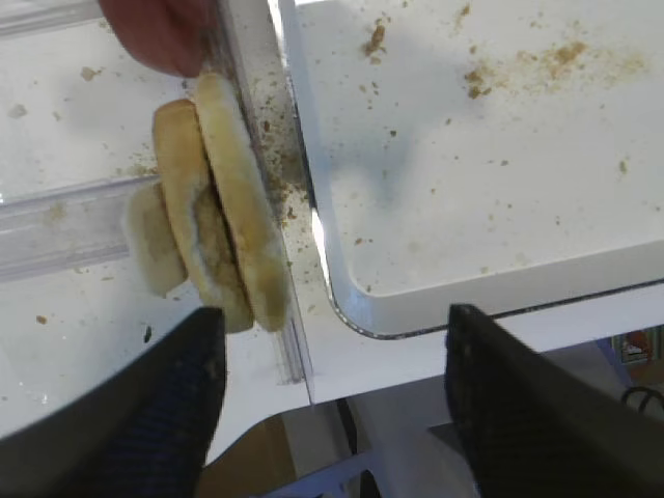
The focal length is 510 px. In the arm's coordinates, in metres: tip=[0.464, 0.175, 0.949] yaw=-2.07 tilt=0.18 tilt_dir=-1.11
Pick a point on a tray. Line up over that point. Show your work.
Tray: pixel (485, 150)
Going straight down, the gripper lands at: (304, 225)
Error right in the image: about 0.085 m
Error up in the image: about 0.035 m
Image right, in the arm's axes = (cos(yaw), sin(yaw)) = (cos(-2.07), sin(-2.07)) = (-0.479, -0.878)
Image up, in the arm's axes = (-sin(yaw), cos(yaw)) = (0.878, -0.479)
Move = error right * image right + error up * image up = 0.085 * (-0.479, -0.878) + 0.035 * (0.878, -0.479) = (-0.010, -0.091) m
New position = tip + move = (0.464, 0.175) + (-0.010, -0.091) = (0.454, 0.084) m
Distance to move = sqrt((-0.010)^2 + (-0.091)^2) = 0.092 m
Lined up before moving (within 0.02 m)? 0.092 >= 0.02, so no
